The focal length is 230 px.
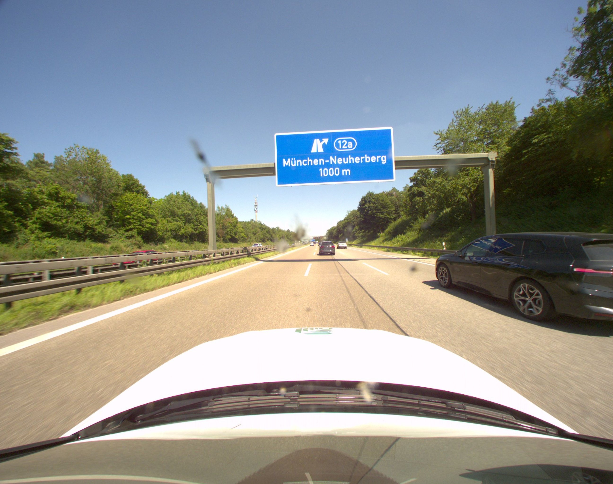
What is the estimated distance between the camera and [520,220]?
2068 centimetres

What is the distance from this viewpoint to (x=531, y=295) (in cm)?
429

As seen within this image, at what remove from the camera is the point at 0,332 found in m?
3.96

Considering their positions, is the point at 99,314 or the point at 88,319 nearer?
the point at 88,319

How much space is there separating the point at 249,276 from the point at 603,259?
10146 mm

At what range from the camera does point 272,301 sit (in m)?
5.94

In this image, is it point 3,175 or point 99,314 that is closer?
point 99,314

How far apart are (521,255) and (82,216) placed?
44.4 metres

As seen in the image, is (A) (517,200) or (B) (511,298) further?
(A) (517,200)

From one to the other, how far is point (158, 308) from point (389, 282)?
7.16 metres

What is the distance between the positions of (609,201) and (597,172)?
5431 mm

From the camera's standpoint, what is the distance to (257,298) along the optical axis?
6344 mm

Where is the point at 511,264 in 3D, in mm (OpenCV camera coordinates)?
(4180, 480, 4771)

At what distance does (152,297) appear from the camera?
656 cm

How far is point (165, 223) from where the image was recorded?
51.4 metres

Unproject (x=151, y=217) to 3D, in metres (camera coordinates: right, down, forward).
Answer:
(-30.36, -4.37, 43.80)

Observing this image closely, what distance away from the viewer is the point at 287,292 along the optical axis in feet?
23.3

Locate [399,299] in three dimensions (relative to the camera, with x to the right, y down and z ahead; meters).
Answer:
(2.32, 1.52, 6.01)

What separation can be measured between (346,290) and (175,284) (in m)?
6.32

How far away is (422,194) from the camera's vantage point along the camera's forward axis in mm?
43078

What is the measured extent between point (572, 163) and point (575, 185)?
2.96 metres

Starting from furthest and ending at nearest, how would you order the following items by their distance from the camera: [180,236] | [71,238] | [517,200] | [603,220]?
[180,236], [71,238], [517,200], [603,220]

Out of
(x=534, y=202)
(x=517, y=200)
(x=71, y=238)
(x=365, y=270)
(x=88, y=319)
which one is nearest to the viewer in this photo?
(x=88, y=319)
